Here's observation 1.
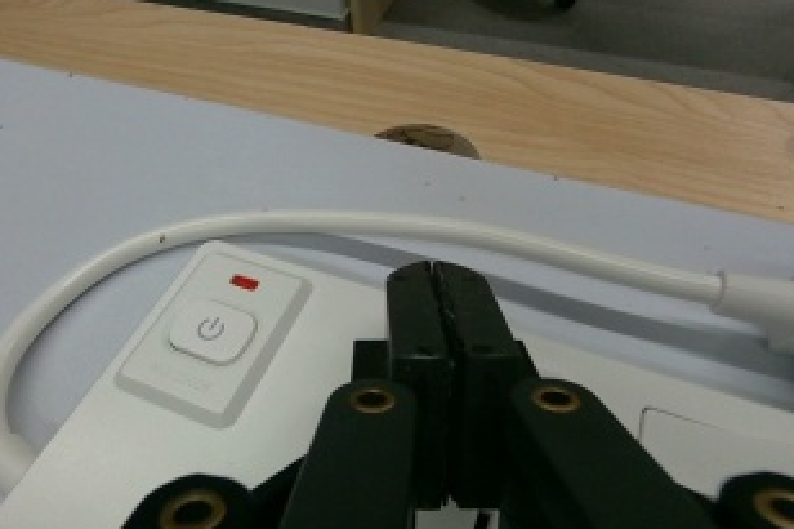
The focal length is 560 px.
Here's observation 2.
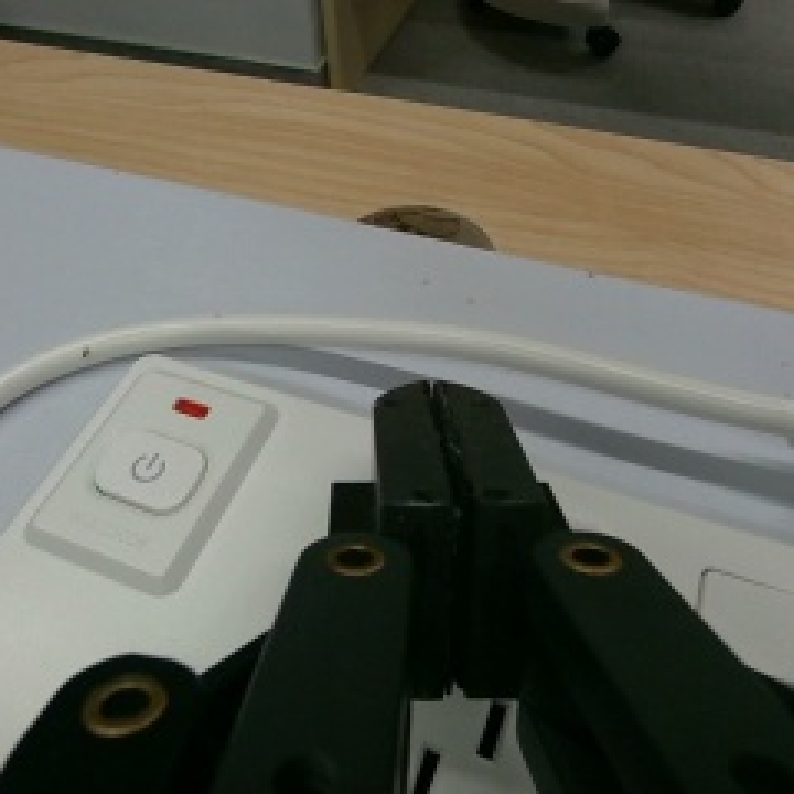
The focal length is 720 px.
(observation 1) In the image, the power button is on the left.
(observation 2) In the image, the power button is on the left.
